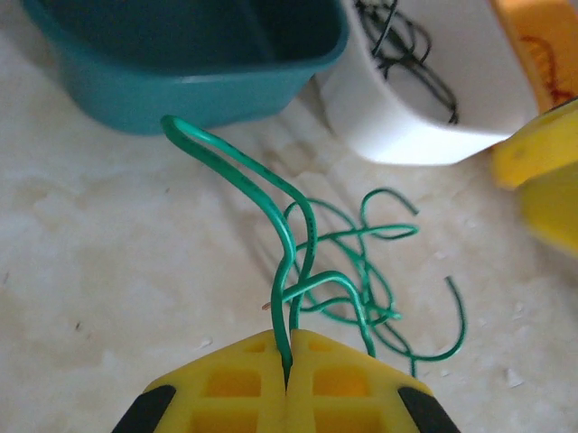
closer one (the spot at pixel [476, 198], the spot at pixel [366, 234]) - The spot at pixel [366, 234].
the spot at pixel [282, 145] camera distance - 239mm.
measured depth of the spot at pixel [305, 319] - 200mm.
est. distance the spot at pixel [546, 199] to the spot at pixel [476, 198] - 216mm.
distance camera to the spot at pixel [546, 199] - 106mm.
